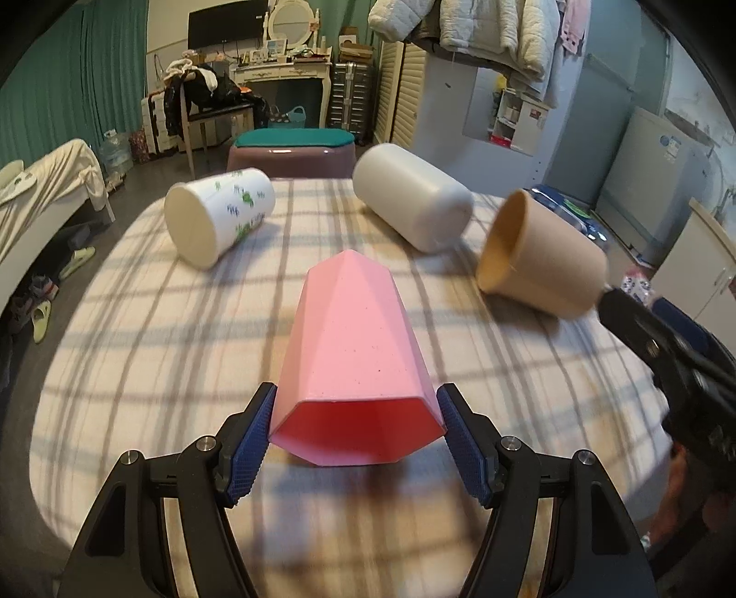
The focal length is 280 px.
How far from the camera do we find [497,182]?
3.681 ft

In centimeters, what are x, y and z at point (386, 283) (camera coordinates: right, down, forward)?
(1.4, -1.5, 13.5)

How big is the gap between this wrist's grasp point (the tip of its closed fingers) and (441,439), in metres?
0.056

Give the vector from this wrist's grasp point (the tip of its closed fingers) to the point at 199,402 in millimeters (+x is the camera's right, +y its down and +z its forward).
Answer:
(-89, 14, 6)

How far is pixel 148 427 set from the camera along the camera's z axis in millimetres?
120

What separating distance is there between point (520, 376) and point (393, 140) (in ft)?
6.169

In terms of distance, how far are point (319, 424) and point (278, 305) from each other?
116 millimetres

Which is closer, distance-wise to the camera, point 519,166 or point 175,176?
point 519,166

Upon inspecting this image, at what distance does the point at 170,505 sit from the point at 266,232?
0.739 ft

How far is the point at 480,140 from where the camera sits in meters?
0.963

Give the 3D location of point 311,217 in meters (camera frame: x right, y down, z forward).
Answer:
(-0.045, -0.094, 0.261)

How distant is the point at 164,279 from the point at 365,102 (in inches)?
87.06

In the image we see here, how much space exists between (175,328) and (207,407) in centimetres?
6.7

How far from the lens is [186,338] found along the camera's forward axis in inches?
6.36

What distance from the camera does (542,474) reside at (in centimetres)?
6.2

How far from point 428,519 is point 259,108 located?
1.806 m

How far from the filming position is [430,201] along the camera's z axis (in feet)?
0.643

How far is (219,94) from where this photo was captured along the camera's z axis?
1.102 metres

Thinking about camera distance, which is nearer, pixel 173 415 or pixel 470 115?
pixel 173 415

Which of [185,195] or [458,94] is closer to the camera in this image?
[185,195]

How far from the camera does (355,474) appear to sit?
122 millimetres

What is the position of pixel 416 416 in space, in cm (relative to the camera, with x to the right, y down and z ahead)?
(1.9, 3.3, 8.7)

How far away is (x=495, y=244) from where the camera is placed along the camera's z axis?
228mm

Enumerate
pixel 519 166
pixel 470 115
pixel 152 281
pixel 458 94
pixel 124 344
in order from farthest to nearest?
pixel 519 166 → pixel 470 115 → pixel 458 94 → pixel 152 281 → pixel 124 344

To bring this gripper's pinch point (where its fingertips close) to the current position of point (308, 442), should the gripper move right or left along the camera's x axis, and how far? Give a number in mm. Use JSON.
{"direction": "left", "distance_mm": 18}

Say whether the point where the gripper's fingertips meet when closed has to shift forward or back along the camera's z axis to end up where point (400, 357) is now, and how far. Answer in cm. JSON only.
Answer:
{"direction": "back", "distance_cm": 3.8}

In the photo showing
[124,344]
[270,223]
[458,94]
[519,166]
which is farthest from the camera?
[519,166]
